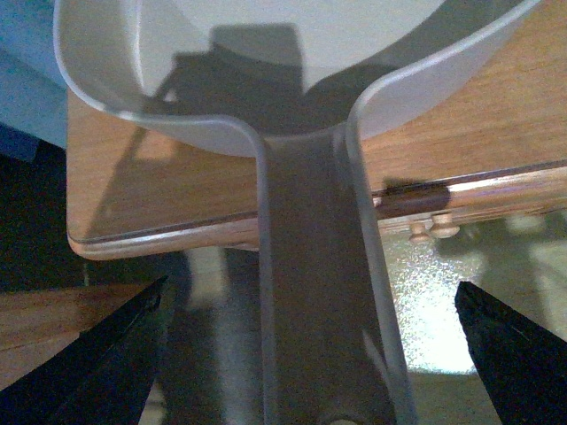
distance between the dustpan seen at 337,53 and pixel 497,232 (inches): 22
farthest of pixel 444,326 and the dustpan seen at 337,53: pixel 444,326
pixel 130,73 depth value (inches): 8
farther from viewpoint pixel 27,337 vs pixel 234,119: pixel 27,337
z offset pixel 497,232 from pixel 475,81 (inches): 18
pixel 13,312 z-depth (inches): 16
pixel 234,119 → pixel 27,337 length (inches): 18
